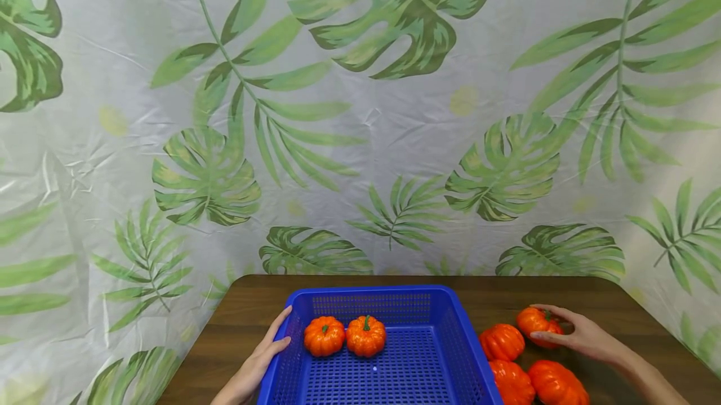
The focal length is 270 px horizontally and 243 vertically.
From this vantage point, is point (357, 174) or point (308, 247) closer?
point (357, 174)

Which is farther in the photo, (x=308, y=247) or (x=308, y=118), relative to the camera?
(x=308, y=247)

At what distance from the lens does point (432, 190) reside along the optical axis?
562 millimetres

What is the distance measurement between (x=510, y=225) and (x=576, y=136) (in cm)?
23.3

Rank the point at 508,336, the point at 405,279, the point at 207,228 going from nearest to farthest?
the point at 508,336 → the point at 207,228 → the point at 405,279

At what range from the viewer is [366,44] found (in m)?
0.42

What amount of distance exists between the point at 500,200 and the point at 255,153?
0.54m

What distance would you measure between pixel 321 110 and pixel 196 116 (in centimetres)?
23.1

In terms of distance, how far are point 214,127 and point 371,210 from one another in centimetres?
36.4

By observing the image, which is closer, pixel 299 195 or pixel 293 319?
pixel 293 319

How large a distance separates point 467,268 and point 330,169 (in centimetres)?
46.1

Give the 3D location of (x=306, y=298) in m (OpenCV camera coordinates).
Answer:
(-0.103, 0.221, 0.572)

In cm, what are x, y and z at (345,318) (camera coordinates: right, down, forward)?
(-2.1, 27.5, 59.0)

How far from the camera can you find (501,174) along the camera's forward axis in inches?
22.03

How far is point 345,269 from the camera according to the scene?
2.429 ft

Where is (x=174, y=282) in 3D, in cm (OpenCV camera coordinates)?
(-36.5, 17.7, 55.0)

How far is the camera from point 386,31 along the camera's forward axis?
0.41 metres

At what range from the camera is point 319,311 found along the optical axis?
1.928 feet

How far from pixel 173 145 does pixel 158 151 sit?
0.091 feet

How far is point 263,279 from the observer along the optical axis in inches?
29.54

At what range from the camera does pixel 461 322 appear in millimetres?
493

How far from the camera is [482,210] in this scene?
0.61m

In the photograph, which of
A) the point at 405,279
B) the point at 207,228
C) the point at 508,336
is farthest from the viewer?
the point at 405,279
